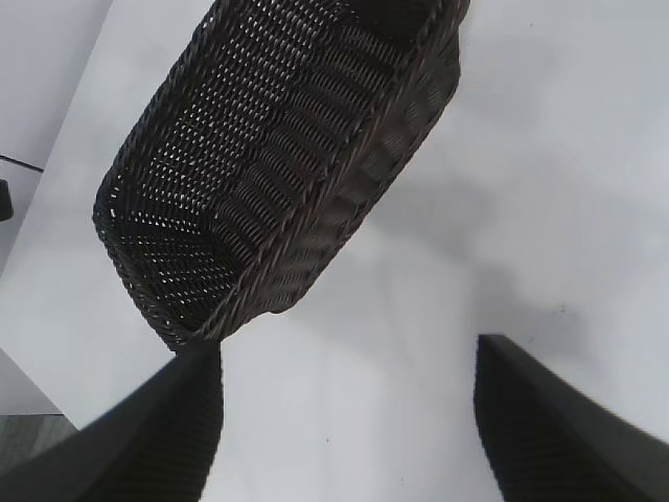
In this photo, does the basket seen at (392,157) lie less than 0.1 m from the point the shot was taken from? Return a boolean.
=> False
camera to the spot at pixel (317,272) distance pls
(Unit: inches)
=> 14.7 in
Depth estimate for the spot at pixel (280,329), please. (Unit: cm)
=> 39.4 cm
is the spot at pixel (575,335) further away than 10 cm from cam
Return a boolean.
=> True
